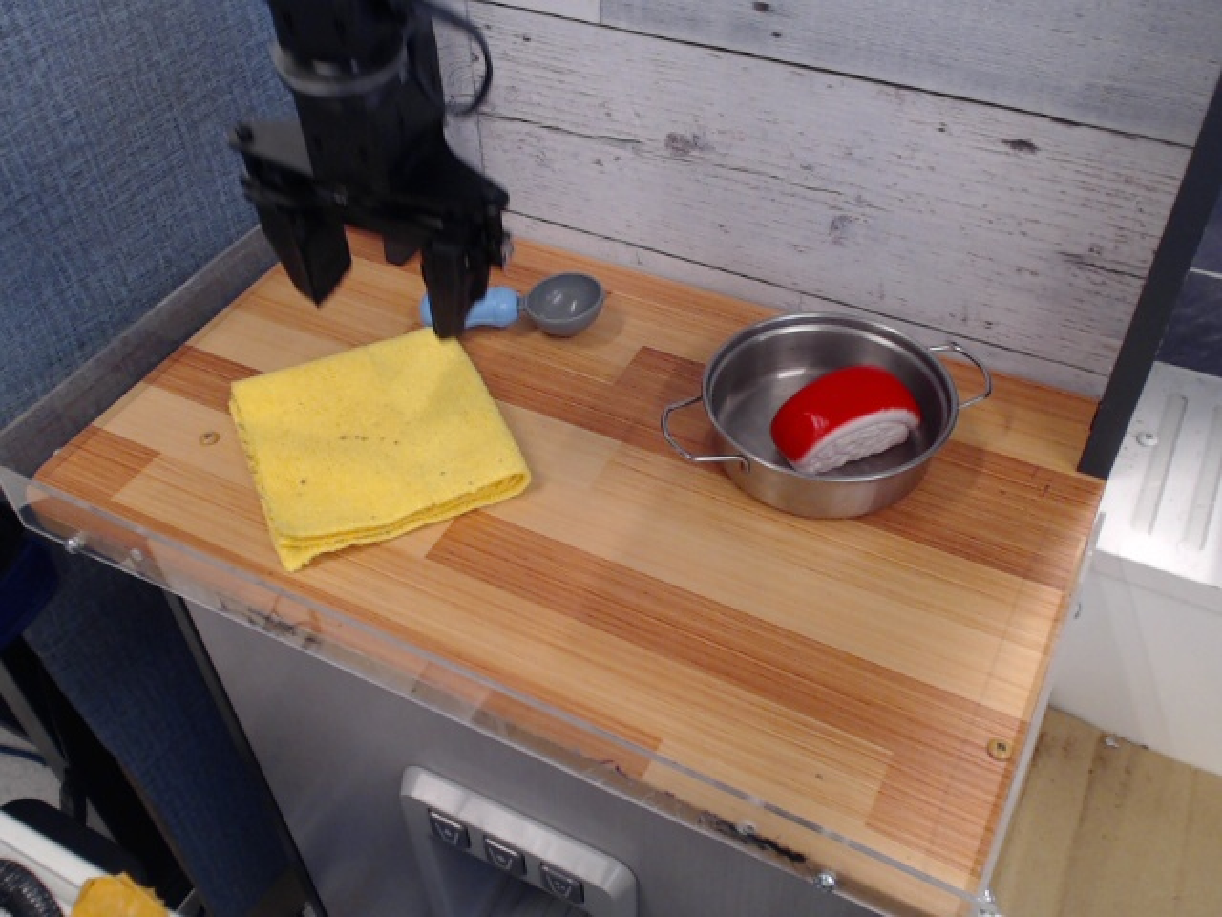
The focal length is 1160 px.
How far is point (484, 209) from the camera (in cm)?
38.0
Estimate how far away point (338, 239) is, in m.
0.45
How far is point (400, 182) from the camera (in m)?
0.39
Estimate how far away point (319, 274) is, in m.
0.44
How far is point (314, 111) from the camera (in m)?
0.36
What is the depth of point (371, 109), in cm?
35.5
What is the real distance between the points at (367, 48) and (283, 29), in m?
0.03
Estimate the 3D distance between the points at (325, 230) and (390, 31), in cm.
10.0
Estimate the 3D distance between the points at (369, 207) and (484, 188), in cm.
4.7
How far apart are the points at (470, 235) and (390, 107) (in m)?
0.05
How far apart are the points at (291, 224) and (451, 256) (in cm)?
6.3
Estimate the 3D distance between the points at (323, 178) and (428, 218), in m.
0.04
